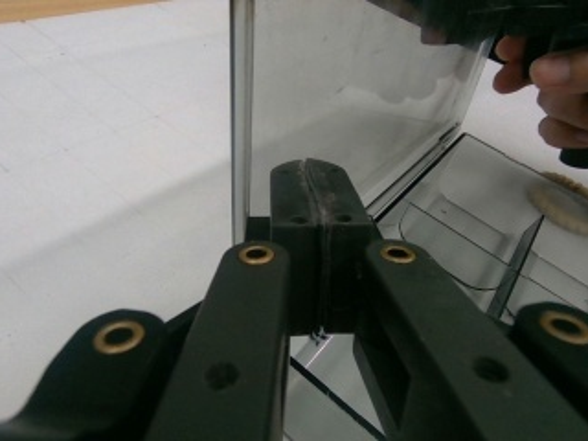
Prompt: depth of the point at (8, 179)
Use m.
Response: approximately 0.189 m

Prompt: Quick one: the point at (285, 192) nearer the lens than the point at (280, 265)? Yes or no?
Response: no

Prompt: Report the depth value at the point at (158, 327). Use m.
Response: approximately 0.063 m

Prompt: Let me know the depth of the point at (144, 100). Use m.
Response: approximately 0.260 m

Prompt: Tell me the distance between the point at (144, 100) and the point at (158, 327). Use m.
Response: approximately 0.233 m

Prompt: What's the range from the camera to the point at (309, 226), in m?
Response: approximately 0.086 m

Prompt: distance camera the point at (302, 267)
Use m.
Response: approximately 0.086 m

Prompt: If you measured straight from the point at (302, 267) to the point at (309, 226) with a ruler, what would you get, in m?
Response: approximately 0.009 m

